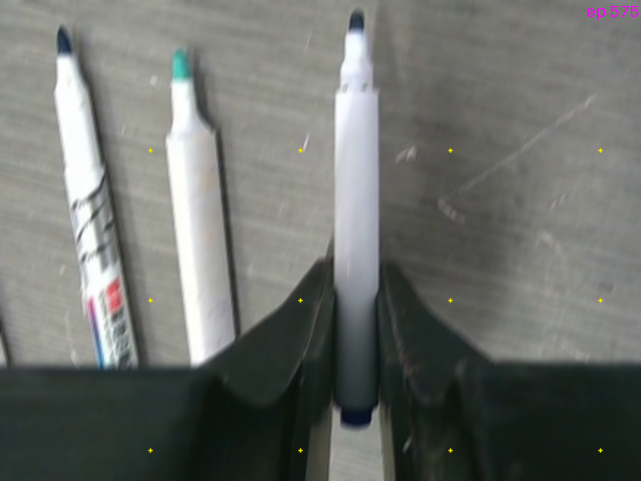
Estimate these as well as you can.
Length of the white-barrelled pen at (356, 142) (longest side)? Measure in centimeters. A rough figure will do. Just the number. 9
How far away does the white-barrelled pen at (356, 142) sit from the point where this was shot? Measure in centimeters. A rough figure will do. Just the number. 11
